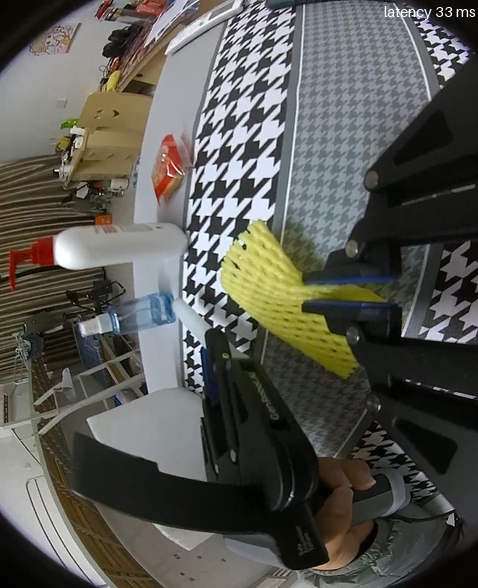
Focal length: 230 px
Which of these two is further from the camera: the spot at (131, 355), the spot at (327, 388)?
spot at (131, 355)
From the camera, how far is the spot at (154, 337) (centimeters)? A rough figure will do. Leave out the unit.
36
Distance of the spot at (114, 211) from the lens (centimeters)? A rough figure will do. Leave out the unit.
245
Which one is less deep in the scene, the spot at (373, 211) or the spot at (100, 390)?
spot at (373, 211)
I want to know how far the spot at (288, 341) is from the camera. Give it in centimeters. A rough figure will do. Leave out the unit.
16
